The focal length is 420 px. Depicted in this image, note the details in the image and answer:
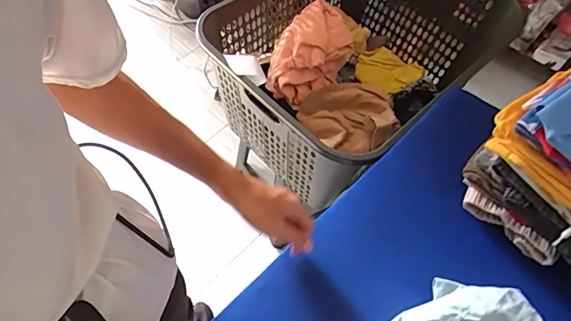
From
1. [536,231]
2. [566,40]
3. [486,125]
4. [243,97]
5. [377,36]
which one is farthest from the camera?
[566,40]

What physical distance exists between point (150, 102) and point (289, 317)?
0.311 m

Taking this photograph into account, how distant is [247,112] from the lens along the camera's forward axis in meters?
0.833

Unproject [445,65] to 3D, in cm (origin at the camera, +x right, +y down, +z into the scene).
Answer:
(38.5, -23.5, 105.7)

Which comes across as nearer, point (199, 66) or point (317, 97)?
point (317, 97)

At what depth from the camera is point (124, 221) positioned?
414 mm

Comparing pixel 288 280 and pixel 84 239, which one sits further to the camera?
pixel 288 280

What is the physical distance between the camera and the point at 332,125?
857mm

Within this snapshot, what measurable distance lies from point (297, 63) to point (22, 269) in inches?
27.49

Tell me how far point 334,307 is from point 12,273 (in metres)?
0.389

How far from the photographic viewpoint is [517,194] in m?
0.548

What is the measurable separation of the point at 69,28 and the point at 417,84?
34.38 inches

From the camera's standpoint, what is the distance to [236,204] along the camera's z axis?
1.548 ft

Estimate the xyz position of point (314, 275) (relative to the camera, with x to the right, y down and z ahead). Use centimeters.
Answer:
(3.5, 15.0, 56.5)

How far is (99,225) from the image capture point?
35.1cm

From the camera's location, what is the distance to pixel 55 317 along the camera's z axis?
0.324 meters

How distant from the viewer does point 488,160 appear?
600 mm

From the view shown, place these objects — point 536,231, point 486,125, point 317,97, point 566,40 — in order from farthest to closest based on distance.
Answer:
point 566,40
point 317,97
point 486,125
point 536,231

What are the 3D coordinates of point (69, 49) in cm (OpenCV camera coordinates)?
(-18.5, -9.5, 33.7)

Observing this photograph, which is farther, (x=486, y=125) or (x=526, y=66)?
(x=526, y=66)

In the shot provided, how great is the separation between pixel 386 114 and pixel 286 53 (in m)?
0.239

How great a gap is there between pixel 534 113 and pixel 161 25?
1693 mm

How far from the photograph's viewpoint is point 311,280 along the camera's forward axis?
0.560m
